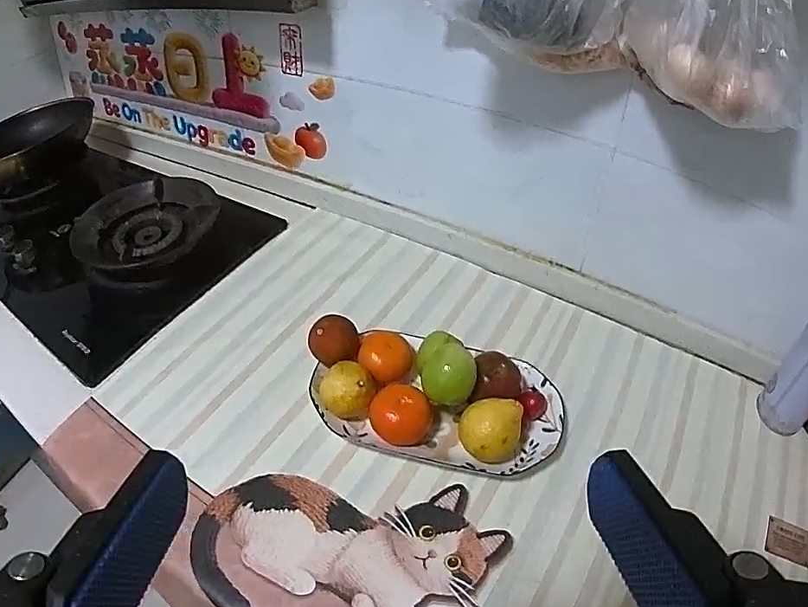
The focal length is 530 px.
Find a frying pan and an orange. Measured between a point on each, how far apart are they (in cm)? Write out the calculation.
Frying pan: at (51, 143), depth ≈ 78.2 cm
Orange: at (402, 416), depth ≈ 50.5 cm
Gap across the image ≈ 72.9 cm
Depth gap = 78.2 − 50.5 = 27.7 cm
Distance = √(gap across the image² + depth gap²) = √(72.9² + 27.7²) = 78.0 cm
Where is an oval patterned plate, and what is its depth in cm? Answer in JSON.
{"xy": [546, 432], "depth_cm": 53.3}
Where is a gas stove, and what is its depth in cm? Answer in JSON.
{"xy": [94, 311], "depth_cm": 66.8}
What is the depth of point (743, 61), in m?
0.339
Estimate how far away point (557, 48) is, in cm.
44.5
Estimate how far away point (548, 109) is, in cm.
56.9
